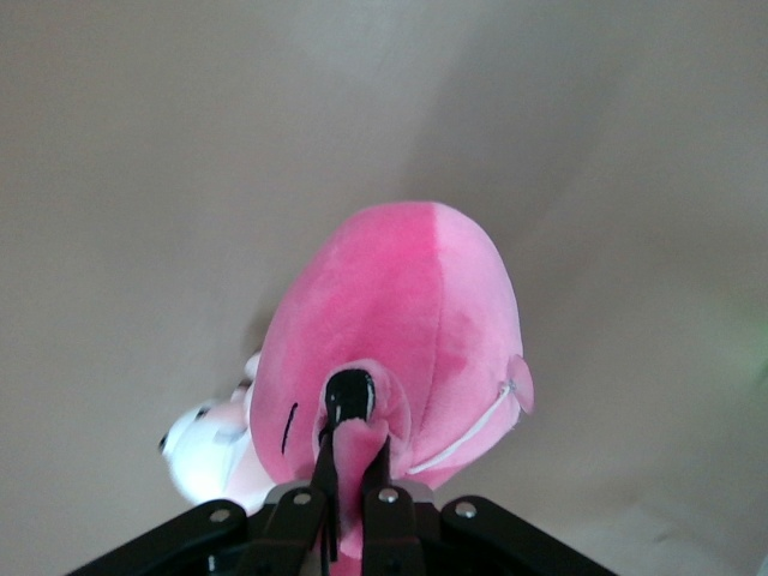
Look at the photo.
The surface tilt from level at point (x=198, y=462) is 29 degrees.
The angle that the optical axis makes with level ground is 71 degrees.
